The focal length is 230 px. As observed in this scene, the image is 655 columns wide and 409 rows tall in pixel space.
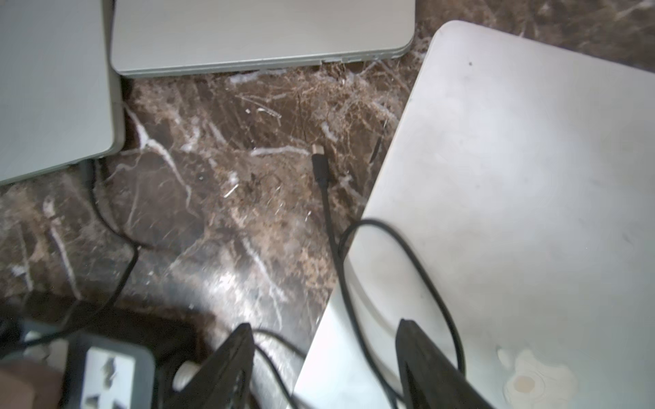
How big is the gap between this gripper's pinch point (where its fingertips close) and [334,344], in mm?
38

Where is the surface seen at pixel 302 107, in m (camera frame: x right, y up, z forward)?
(-0.016, 0.060, 0.153)

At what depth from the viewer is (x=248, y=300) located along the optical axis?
0.501 feet

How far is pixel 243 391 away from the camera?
8.4 cm

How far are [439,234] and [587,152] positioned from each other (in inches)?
3.07

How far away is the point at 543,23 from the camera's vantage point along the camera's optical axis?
130 mm

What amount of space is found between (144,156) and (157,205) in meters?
0.037

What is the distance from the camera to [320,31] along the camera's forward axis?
0.139 metres

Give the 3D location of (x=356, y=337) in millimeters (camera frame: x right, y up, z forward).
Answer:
(17, -68, 124)

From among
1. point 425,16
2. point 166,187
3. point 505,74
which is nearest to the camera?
point 505,74

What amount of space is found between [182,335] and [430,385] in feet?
0.499

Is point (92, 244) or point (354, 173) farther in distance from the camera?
point (92, 244)

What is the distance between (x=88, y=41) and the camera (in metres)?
0.171

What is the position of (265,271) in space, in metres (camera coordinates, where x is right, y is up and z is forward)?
(-0.040, -0.041, 0.152)

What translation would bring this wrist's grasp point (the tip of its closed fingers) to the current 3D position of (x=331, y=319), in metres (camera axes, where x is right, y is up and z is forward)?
(0.002, -0.009, 0.032)

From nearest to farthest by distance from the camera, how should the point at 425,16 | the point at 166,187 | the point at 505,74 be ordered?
the point at 505,74 → the point at 425,16 → the point at 166,187

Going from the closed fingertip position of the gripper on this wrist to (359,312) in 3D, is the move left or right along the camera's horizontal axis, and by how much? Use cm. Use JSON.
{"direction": "right", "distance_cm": 1.8}

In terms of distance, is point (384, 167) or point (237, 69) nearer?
point (384, 167)

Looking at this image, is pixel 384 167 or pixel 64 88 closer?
pixel 384 167

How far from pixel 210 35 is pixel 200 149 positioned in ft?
0.231

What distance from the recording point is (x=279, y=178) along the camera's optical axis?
15.3 centimetres

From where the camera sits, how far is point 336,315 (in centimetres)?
12.7

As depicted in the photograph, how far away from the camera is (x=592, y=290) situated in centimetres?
10.8

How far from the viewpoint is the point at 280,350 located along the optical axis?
0.482ft

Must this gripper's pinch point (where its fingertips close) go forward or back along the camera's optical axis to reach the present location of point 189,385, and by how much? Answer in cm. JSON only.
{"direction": "back", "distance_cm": 3.3}

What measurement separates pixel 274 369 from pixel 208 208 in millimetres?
109

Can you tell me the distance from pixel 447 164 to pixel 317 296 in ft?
0.341
